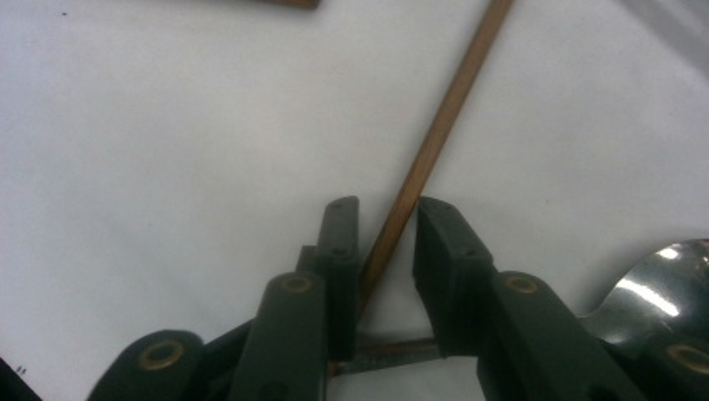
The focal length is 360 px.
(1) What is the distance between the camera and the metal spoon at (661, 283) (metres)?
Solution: About 0.107 m
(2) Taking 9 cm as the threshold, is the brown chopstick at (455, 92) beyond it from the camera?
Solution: Yes
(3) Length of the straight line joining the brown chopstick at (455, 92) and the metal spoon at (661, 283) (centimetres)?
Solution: About 8.4 cm
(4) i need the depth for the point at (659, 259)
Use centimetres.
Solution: About 10.9 cm
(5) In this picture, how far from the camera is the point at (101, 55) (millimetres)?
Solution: About 116 mm
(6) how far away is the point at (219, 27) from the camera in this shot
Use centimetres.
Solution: About 11.5 cm
